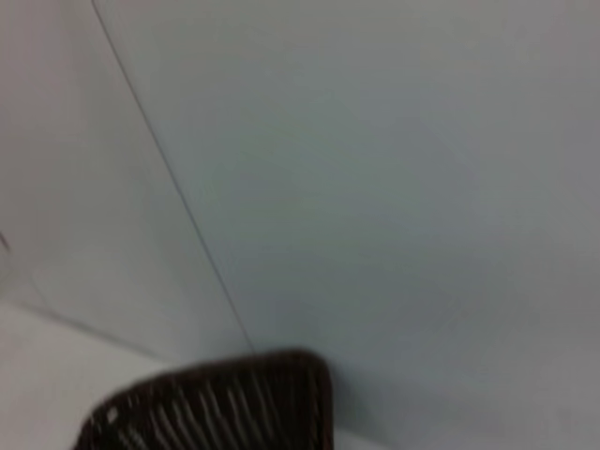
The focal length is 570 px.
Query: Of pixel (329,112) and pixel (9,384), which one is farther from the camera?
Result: pixel (9,384)
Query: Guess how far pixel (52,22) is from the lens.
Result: 365 millimetres
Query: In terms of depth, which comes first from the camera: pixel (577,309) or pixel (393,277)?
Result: pixel (577,309)
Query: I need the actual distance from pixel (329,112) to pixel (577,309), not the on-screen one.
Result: 149 millimetres
